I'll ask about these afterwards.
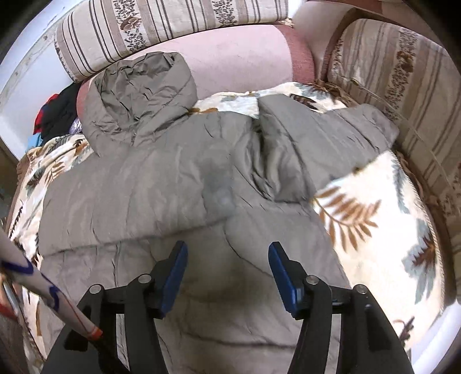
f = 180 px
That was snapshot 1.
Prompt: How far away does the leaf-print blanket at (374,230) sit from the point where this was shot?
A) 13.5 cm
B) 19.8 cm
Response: B

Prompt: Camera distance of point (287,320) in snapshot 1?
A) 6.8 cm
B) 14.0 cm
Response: B

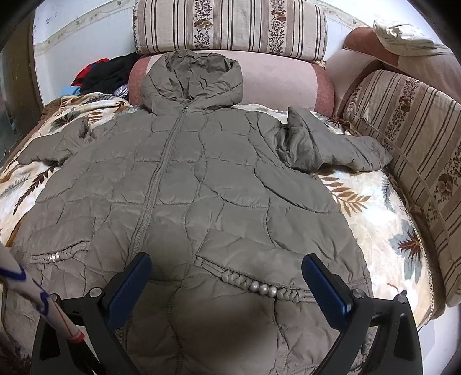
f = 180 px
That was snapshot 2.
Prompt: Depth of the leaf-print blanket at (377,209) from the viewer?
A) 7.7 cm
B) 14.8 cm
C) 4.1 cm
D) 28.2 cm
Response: D

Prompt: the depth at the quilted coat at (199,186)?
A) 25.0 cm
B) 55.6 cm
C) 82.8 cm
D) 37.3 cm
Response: A

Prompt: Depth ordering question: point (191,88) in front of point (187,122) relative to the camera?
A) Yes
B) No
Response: B

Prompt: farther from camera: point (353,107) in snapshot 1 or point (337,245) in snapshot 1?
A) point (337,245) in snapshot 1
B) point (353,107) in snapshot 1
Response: B

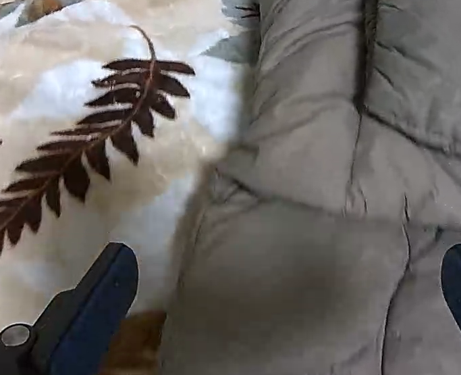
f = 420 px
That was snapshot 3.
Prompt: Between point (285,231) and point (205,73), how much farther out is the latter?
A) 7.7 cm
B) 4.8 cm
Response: A

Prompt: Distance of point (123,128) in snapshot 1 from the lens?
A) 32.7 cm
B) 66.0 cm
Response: A

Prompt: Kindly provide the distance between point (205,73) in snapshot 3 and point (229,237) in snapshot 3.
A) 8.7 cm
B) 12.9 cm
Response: B

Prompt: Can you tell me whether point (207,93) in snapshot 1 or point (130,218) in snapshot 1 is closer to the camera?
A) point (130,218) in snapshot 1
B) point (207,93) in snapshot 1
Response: A

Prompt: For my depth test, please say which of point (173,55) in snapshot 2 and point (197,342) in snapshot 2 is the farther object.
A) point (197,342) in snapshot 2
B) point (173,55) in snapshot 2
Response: B

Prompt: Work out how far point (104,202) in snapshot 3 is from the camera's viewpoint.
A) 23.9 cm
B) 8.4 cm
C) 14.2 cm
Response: A

